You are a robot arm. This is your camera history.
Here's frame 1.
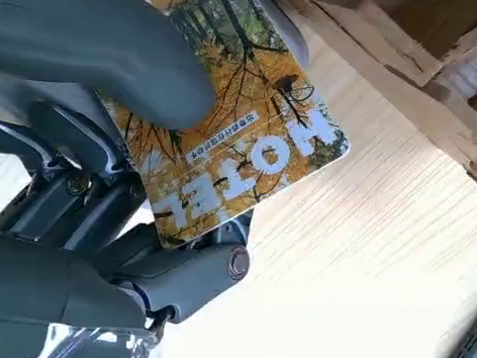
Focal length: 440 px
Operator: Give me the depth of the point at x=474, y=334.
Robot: The z-distance from the camera to the point at x=474, y=334 is 304 mm.
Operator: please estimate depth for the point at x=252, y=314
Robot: The range from the camera to the point at x=252, y=314 is 243 mm.
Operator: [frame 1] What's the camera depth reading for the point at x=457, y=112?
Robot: The scene depth at the point at x=457, y=112 is 94 mm.
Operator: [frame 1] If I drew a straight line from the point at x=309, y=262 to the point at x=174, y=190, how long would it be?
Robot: The point at x=174, y=190 lies at a distance from the point at x=309, y=262 of about 128 mm.
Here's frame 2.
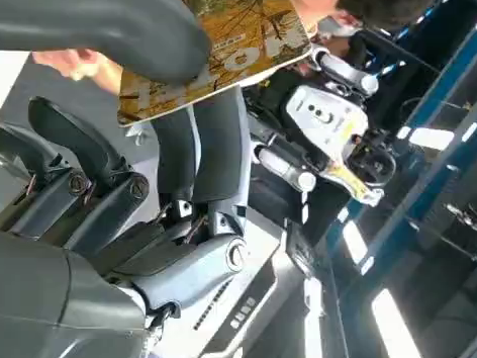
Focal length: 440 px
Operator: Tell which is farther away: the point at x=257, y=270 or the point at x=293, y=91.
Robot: Comparing the point at x=293, y=91 and the point at x=257, y=270, the more distant object is the point at x=257, y=270.
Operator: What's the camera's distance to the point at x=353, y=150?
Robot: Seen from the camera, the point at x=353, y=150 lies at a depth of 2140 mm.
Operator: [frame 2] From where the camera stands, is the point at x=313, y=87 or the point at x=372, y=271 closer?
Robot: Depth-wise, of the point at x=313, y=87 and the point at x=372, y=271, the nearer is the point at x=313, y=87.
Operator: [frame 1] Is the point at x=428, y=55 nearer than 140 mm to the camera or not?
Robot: yes
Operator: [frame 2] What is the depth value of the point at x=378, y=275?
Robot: Looking through the camera, the point at x=378, y=275 is about 4022 mm away.
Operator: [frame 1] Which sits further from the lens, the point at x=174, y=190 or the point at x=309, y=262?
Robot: Of the point at x=309, y=262 and the point at x=174, y=190, the one with the larger depth is the point at x=309, y=262.
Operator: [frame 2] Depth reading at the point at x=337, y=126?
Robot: The estimated depth of the point at x=337, y=126 from the camera is 2063 mm.
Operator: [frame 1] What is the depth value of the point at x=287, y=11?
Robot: The distance between the lens and the point at x=287, y=11 is 161 mm.
